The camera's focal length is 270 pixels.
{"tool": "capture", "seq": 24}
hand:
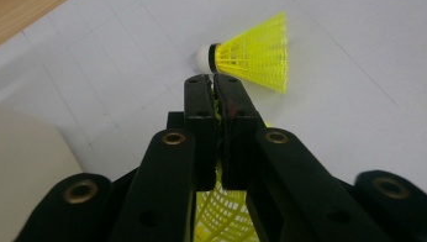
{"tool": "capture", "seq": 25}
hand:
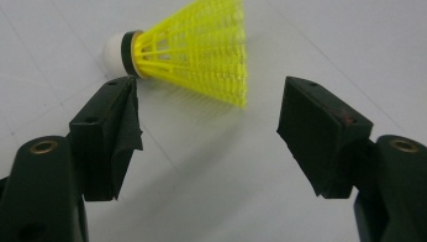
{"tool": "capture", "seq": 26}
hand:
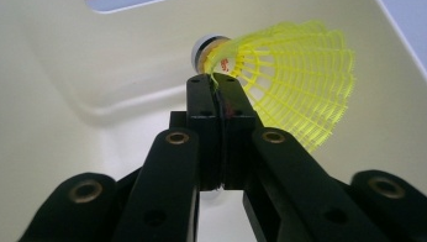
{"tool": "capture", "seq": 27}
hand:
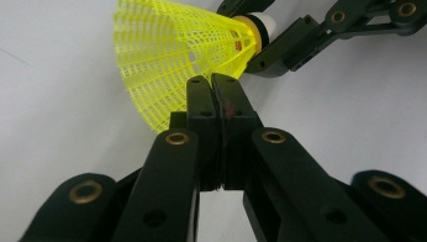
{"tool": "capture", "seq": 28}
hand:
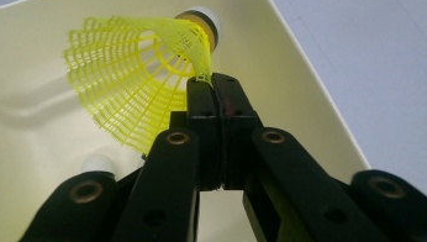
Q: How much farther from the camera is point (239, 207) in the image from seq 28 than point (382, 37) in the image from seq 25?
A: 4.9cm
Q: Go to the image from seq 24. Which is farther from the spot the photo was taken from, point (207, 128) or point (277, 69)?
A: Point (277, 69)
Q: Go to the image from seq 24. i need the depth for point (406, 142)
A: About 23.4cm
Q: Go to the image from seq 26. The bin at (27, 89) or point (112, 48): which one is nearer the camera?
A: The bin at (27, 89)
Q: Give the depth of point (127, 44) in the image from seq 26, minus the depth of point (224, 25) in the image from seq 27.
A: 8.8cm
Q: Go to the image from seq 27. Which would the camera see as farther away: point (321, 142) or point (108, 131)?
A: Point (321, 142)
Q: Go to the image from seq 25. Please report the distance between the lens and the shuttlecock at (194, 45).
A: About 12.1cm
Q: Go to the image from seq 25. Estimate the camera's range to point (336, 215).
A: About 14.6cm
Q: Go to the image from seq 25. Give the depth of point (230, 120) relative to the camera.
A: About 15.8cm
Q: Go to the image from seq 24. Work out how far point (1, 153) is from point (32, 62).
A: About 15.9cm
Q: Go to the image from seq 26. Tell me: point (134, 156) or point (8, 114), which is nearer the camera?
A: Point (8, 114)
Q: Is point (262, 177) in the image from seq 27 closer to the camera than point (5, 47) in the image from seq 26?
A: Yes
